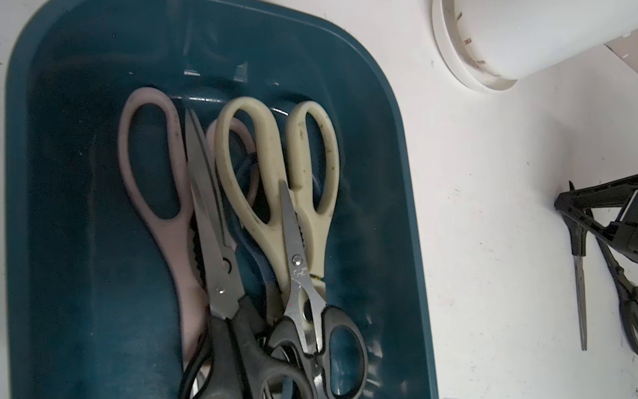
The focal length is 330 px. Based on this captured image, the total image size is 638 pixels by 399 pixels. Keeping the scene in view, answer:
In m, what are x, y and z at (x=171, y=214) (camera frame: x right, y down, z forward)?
(-0.079, 0.008, 0.171)

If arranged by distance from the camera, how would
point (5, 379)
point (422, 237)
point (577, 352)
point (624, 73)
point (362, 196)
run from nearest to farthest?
point (5, 379)
point (362, 196)
point (422, 237)
point (577, 352)
point (624, 73)

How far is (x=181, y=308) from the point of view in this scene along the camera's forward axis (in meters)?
0.160

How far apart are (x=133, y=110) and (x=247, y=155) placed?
6.3cm

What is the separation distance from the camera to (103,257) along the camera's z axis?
151mm

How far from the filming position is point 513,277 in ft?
1.062

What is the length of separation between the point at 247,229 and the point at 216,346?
0.058 metres

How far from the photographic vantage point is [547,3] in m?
0.253

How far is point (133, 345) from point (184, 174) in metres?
0.084

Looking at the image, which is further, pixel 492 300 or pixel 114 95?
pixel 492 300

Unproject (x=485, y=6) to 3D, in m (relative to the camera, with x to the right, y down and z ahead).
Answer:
(0.127, -0.138, 0.282)

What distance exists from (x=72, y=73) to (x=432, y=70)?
27.6cm

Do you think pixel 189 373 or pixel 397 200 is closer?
pixel 189 373

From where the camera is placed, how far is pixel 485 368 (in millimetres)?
284

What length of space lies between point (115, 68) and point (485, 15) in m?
0.270

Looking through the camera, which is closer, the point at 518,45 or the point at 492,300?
the point at 518,45

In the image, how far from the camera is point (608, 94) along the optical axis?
0.499 metres

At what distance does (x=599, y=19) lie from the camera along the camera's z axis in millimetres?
249

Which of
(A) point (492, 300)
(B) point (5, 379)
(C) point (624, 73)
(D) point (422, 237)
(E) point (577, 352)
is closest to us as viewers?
(B) point (5, 379)

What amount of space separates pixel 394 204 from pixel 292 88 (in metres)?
0.085

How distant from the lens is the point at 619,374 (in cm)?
39.7

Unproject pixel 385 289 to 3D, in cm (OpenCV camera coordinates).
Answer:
(3.6, 4.7, 18.4)

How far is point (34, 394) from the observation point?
86mm
